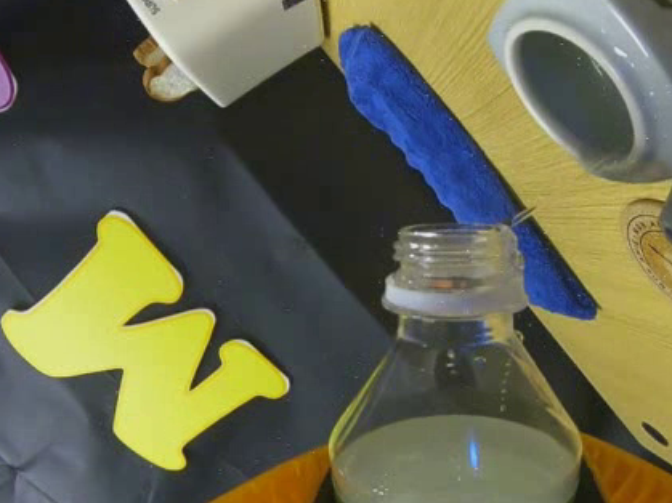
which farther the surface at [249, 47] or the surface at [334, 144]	The surface at [334, 144]
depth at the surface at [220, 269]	58 cm
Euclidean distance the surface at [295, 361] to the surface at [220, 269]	15 cm
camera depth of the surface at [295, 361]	61 cm
